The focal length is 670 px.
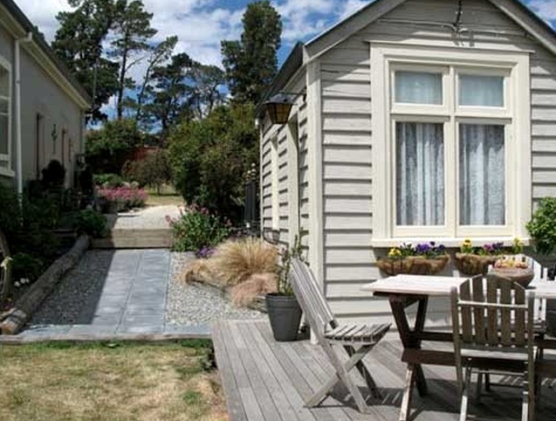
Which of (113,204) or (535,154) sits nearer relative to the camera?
(535,154)

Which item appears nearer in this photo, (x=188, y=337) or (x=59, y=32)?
(x=188, y=337)

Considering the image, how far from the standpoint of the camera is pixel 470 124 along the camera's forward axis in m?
6.52

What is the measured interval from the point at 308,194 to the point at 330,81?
1.08 meters

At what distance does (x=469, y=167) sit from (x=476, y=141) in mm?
265

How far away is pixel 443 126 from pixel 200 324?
128 inches

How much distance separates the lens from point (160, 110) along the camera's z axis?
44.5 meters

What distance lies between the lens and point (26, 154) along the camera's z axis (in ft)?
40.3

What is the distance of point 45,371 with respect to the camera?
212 inches

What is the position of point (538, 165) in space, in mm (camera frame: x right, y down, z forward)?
(2566, -443, 6578)

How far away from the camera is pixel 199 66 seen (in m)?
45.1

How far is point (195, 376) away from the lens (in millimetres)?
5391

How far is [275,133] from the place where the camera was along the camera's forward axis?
892cm

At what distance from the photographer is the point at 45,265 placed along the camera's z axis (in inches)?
364

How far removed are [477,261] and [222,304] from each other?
3172 mm

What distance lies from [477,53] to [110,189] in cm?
1705

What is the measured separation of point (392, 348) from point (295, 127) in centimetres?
287

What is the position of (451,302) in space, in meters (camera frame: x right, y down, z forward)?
(0.89, 0.47, 3.44)

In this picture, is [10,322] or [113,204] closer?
[10,322]

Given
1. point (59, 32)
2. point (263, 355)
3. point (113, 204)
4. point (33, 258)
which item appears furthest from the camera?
point (59, 32)

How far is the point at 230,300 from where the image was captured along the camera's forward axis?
814 centimetres

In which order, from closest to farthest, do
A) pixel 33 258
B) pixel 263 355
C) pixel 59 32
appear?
1. pixel 263 355
2. pixel 33 258
3. pixel 59 32

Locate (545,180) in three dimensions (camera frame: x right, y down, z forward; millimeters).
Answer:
(2653, -298, 6602)
